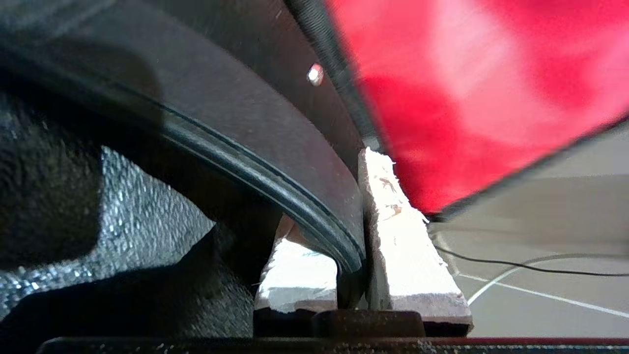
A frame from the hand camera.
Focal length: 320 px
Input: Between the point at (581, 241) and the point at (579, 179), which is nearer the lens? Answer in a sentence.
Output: From the camera's viewpoint, the closer of the point at (579, 179) and the point at (581, 241) is the point at (579, 179).
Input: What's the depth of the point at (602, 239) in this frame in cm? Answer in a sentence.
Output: The point at (602, 239) lies at roughly 35.7 centimetres from the camera.
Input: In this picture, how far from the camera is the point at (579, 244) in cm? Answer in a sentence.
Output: The point at (579, 244) has a depth from the camera of 38.1 centimetres.
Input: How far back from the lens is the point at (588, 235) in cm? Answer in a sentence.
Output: In camera coordinates, the point at (588, 235) has a depth of 36.1 centimetres.
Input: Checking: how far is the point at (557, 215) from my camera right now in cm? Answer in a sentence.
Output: The distance from the camera to the point at (557, 215) comes out to 35.4 centimetres.
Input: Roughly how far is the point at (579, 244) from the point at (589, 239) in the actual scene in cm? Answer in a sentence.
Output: The distance separating the point at (579, 244) and the point at (589, 239) is roughly 1.7 centimetres.
